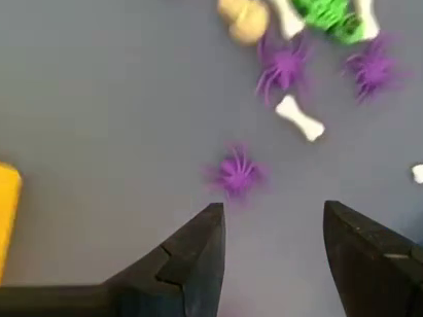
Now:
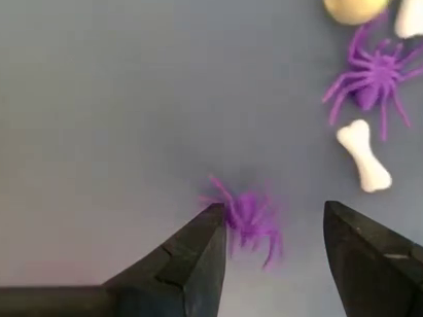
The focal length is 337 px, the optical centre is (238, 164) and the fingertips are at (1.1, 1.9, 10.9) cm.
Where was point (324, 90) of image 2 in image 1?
[255, 85]
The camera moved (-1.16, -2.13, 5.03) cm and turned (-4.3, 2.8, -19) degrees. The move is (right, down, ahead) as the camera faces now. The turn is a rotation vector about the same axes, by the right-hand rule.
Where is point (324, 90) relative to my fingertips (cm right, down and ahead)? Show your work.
Same point in image 1: (255, 85)
Lens distortion: small
With the camera's turn undone = (255, 85) rotated by (4.3, -2.8, 19) degrees = (268, 66)
Disparity in x = 268 - 324 = -56 px
Pixels from centre = 268 - 238 = 30 px
Depth = (focal length * move right - pixels from centre * move ahead) / disparity = (337 * (-1.16) - 30 * 5.03) / (-56) = (-390.92 - 150.9) / (-56) = -541.82 / (-56) = 9.7 cm
Right of the camera = (x - centre x) * depth / focal length = (324 - 238) * 9.7 / 337 = 2.5 cm
Down from the camera = (y - centre y) * depth / focal length = (90 - 164) * 9.7 / 337 = -2.1 cm
Offset = (right, down, depth) - fingertips = (2.5, -2.1, 9.7) - (1.1, 1.9, 10.9) = (1.4, -4.0, -1.2) cm
Is that point where the fingertips would close? no
